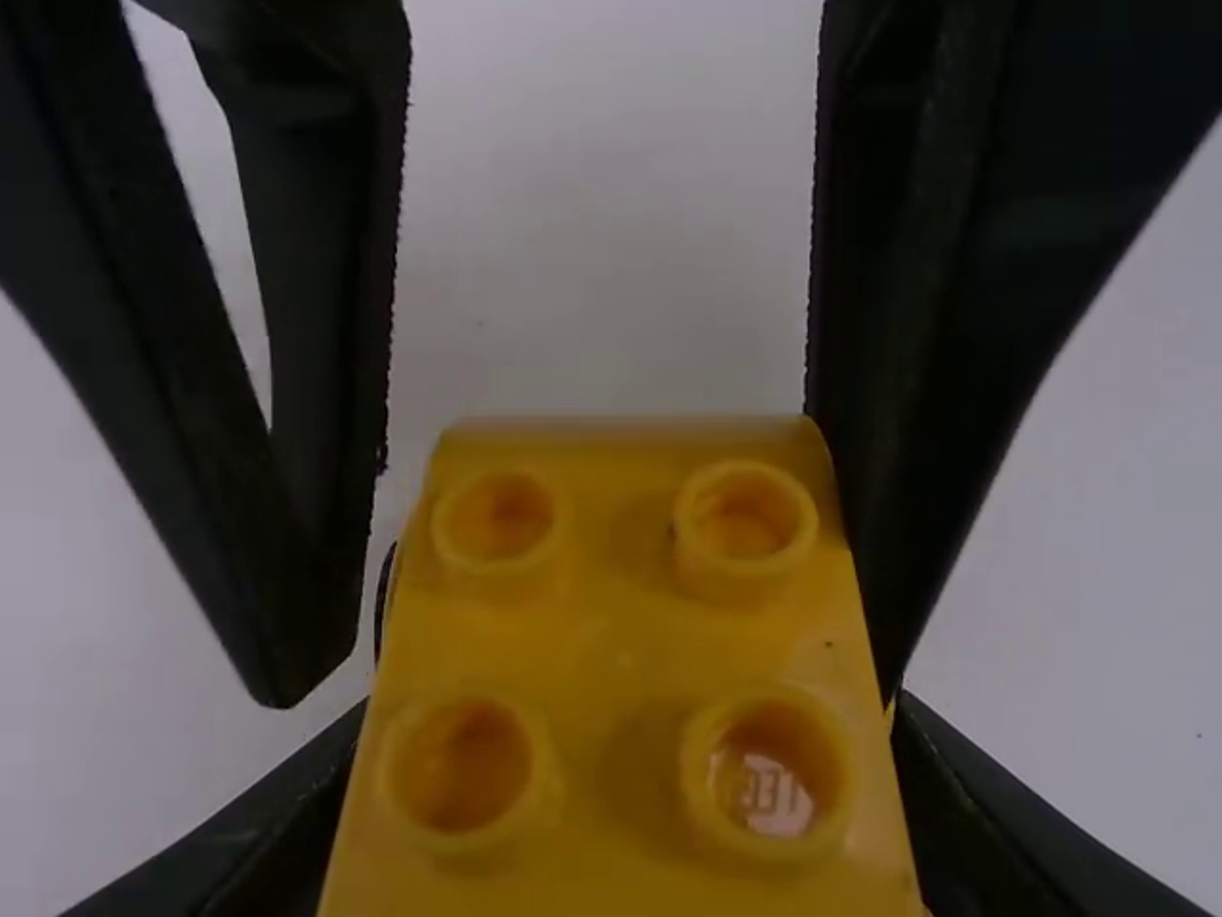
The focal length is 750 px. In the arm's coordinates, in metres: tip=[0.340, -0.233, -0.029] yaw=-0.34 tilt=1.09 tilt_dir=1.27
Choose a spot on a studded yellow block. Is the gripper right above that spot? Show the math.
Studded yellow block: at (615, 633)
Where the gripper would land: (631, 736)
Offset right in the picture ~ 0.003 m
Offset up in the picture ~ -0.004 m
Picture right, in the arm's axes = (cos(yaw), sin(yaw)) = (cos(-0.34), sin(-0.34)) = (0.943, -0.333)
Picture up, in the arm's axes = (-sin(yaw), cos(yaw)) = (0.333, 0.943)
Move = offset right * picture right + offset up * picture up = 0.003 * (0.943, -0.333) + (-0.004) * (0.333, 0.943) = (0.001, -0.005) m
Goal = tip + move = (0.340, -0.233) + (0.001, -0.005) = (0.341, -0.238) m
Distance to move = sqrt(0.001**2 + (-0.005)**2) = 0.005 m
Lined up (within 0.02 m)? 0.005 < 0.02, so yes
